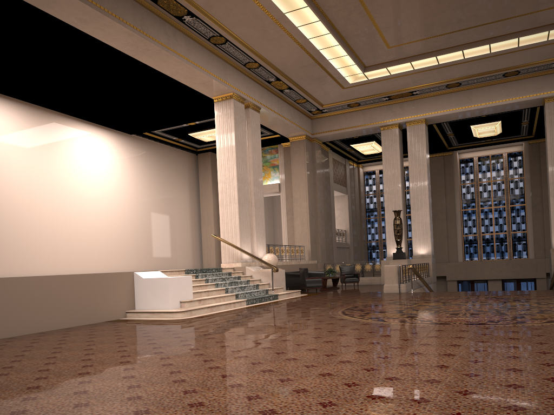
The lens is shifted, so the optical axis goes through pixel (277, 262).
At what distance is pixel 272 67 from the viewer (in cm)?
1513

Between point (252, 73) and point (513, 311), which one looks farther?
point (252, 73)

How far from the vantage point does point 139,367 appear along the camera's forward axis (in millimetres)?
4766

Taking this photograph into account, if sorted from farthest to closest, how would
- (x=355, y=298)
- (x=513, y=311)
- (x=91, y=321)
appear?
(x=355, y=298) → (x=91, y=321) → (x=513, y=311)

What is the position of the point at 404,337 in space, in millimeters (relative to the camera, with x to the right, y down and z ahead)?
(1561, 920, 5814)

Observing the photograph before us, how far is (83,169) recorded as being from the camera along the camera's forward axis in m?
16.5

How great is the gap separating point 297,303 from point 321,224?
9.50 metres

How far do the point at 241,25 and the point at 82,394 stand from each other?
11.4 m

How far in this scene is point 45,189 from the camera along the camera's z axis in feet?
49.6

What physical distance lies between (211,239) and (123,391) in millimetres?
18435

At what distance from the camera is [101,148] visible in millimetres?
17282

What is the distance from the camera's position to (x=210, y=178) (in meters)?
22.0

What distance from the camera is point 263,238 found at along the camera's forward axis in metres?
16.1

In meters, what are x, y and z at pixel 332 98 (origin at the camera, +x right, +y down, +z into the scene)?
(2.14, -6.33, 18.37)

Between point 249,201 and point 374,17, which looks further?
point 249,201

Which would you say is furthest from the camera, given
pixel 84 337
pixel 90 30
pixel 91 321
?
pixel 90 30

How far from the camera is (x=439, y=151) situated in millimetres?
24057

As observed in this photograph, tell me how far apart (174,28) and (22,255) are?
7.95 metres

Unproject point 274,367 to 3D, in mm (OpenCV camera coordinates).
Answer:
(-23, 985, 4443)

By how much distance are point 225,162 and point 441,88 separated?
348 inches

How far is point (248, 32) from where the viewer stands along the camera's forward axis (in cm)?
1294

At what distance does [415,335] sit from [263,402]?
3.15 m

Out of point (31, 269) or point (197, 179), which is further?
point (197, 179)
